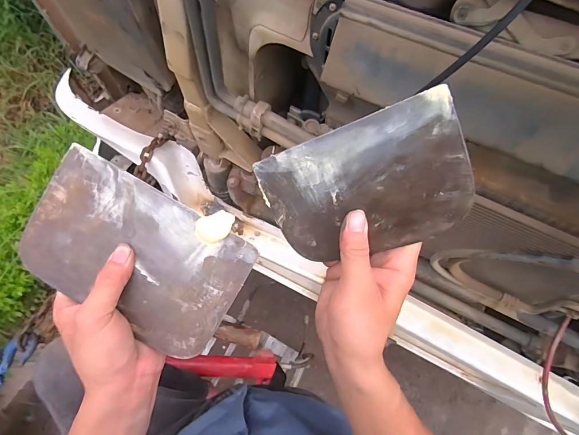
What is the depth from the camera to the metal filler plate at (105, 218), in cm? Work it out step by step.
Edge pixels: (38, 202), (228, 311)
Real span across the view ≈ 18.7 cm
Apparent span = √((228 − 38)² + (311 − 202)²) = 219 px
Focal length ≈ 350 px
Distance = focal length × real span ÷ apparent span = 350 × 18.7 ÷ 219 = 29.9 cm
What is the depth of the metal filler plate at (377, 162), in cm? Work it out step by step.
Edge pixels: (277, 224), (465, 143)
Real span across the view ≈ 16.2 cm
Apparent span = √((465 − 277)² + (224 − 143)²) = 205 px
Distance = focal length × real span ÷ apparent span = 350 × 16.2 ÷ 205 = 27.7 cm
